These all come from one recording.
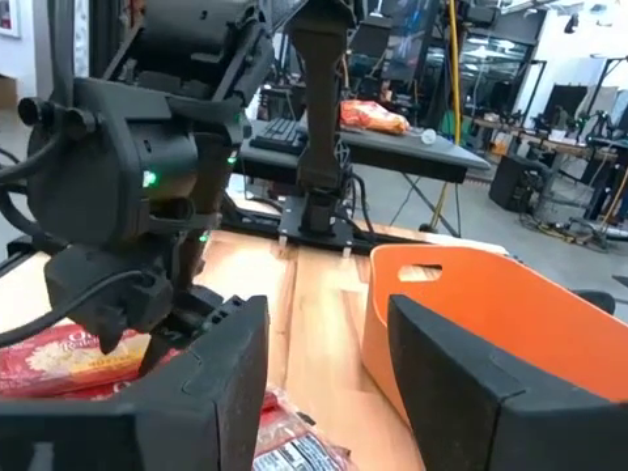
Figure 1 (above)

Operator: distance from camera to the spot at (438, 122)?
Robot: About 1362 mm
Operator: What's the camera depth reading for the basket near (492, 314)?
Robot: About 499 mm
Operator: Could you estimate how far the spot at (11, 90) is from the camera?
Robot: About 3838 mm
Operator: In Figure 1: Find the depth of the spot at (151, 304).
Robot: About 229 mm
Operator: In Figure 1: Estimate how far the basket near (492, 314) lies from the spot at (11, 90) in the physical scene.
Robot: About 4778 mm
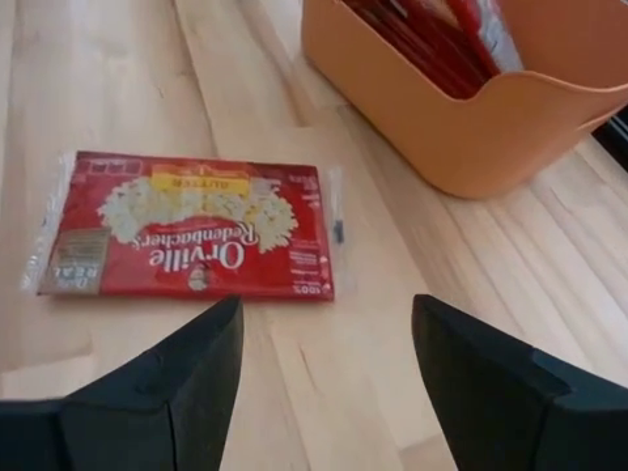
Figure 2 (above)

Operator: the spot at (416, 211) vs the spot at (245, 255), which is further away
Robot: The spot at (416, 211)
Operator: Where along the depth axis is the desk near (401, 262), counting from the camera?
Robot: About 290 mm
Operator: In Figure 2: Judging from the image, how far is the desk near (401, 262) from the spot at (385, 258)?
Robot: About 11 mm
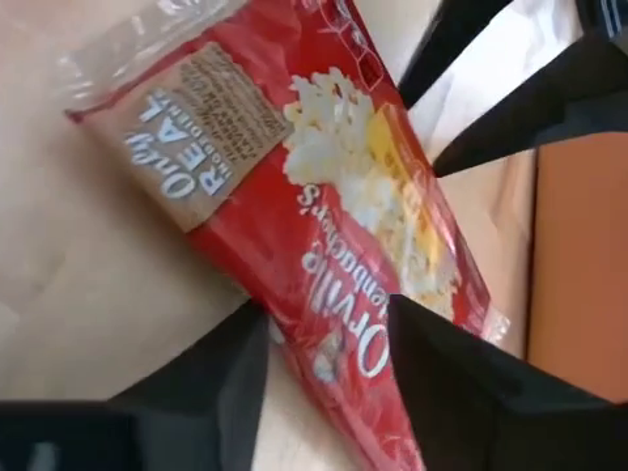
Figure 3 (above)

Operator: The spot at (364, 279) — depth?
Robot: About 123 mm
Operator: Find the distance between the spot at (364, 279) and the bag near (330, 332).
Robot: About 20 mm
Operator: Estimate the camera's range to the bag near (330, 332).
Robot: About 112 mm
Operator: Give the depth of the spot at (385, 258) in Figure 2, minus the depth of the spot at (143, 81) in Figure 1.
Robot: 45 mm
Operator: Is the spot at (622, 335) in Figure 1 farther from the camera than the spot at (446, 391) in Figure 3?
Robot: Yes
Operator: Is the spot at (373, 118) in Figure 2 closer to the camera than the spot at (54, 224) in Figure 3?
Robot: No
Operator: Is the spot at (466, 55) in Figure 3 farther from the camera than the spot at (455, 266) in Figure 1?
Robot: No
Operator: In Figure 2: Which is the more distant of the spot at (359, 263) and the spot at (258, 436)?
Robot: The spot at (359, 263)
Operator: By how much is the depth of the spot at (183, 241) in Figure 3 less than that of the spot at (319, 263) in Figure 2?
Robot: 160 mm
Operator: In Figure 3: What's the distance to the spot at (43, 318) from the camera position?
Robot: About 80 mm
